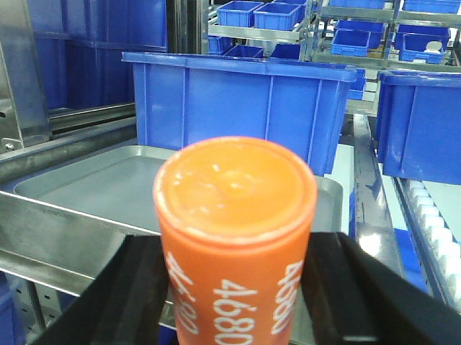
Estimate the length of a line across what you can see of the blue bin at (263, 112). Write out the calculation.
Real size ≈ 32.7 cm
Edge pixels: (135, 100), (343, 121)
Size in pixels = √((343 − 135)² + (121 − 100)²) = 209 px
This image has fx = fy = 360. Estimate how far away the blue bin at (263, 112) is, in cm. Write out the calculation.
Distance = focal length × real size ÷ size in pixels = 360 × 32.7 ÷ 209 = 56.3 cm
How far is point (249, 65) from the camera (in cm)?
49.9
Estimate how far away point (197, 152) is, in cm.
10.3
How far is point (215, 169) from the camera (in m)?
0.098
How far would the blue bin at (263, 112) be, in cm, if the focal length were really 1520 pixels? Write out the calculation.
Distance = focal length × real size ÷ size in pixels = 1520 × 32.7 ÷ 209 = 237.8 cm
